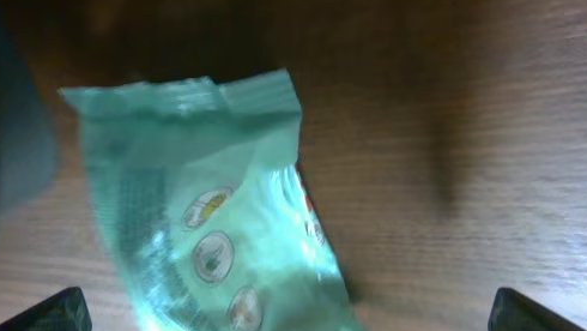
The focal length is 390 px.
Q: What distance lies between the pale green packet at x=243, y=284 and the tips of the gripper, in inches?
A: 0.6
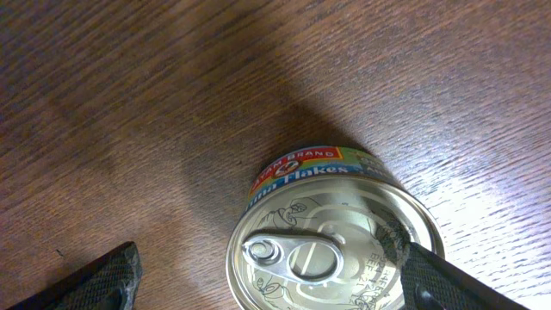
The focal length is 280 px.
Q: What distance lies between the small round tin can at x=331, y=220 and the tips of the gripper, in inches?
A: 0.9
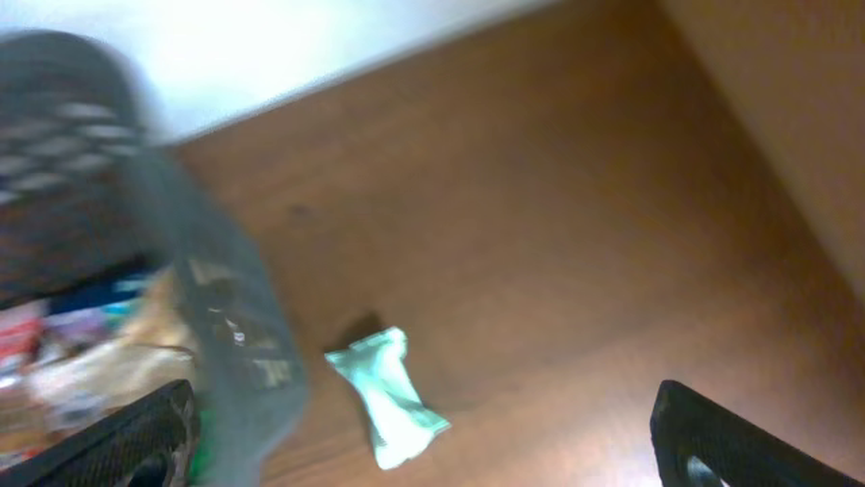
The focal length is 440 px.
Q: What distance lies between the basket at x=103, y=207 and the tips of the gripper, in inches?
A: 15.8
